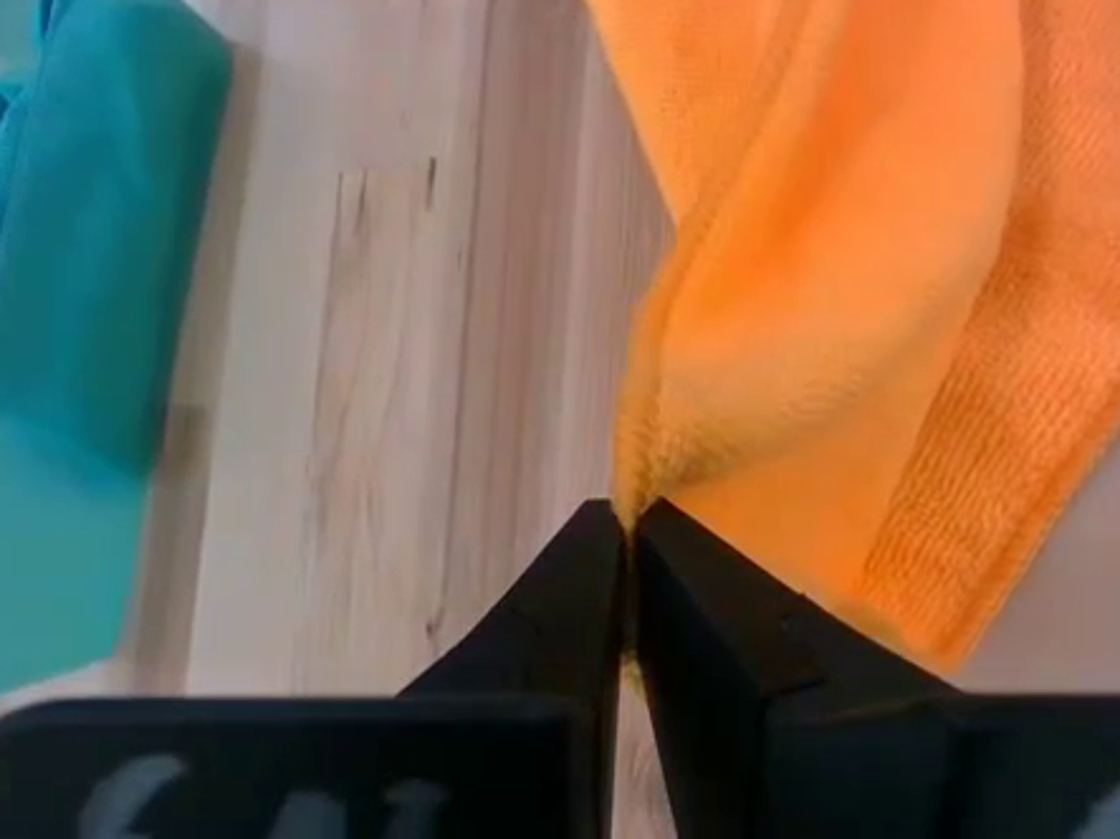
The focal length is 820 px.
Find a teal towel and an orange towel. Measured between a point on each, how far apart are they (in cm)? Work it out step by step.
Teal towel: at (44, 312), depth ~ 24.7 cm
Orange towel: at (977, 120), depth ~ 16.3 cm
Gap across the image ~ 24.0 cm
Depth gap = 24.7 - 16.3 = 8.4 cm
Total distance = sqrt(gap across the image**2 + depth gap**2) = sqrt(24.0**2 + 8.4**2) = 25.4 cm
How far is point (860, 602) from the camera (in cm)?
16.4
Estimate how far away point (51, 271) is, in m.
0.249
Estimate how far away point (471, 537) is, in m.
0.223
